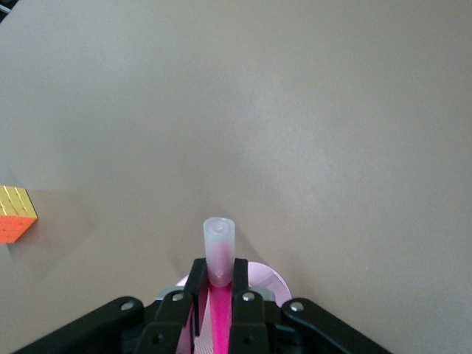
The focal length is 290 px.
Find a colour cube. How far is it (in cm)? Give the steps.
Pixel: (16, 214)
Edge pixels: (18, 187), (18, 238)
Apparent size = 238 - 187 = 51 px
Real size ≈ 7.6 cm
Depth = focal length * real size / apparent size = 290 * 7.6 / 51 = 43.2 cm
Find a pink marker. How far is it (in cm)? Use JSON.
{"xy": [219, 247], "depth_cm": 13.9}
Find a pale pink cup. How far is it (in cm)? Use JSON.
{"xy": [267, 280], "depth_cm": 26.3}
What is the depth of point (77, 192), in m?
0.400
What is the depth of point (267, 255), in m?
0.294
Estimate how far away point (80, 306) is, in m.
0.367
